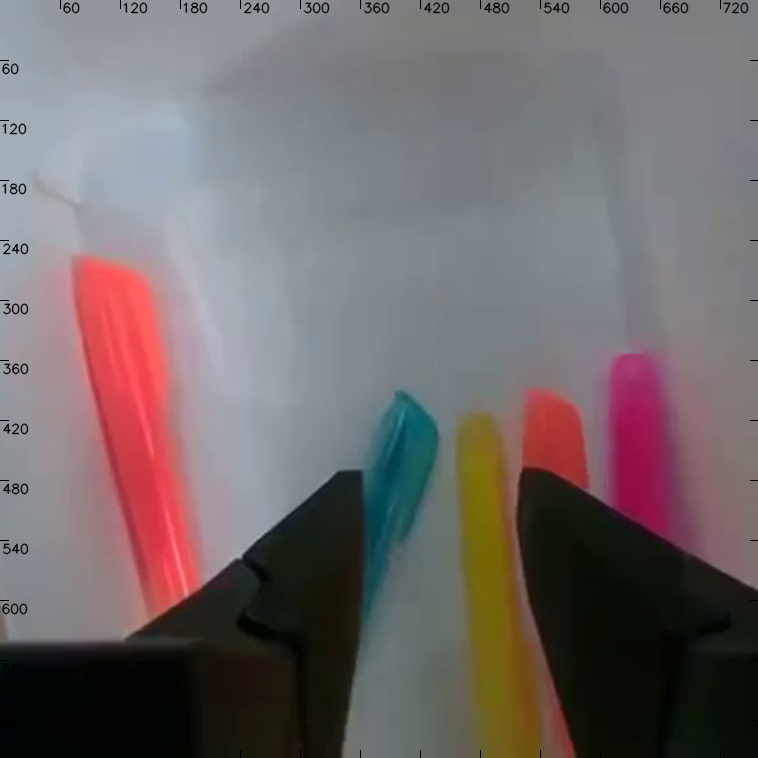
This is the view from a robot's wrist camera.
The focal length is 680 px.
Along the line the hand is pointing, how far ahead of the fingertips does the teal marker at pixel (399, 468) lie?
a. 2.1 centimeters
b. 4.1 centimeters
b
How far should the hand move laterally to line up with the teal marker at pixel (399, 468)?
Left 0.6 centimeters
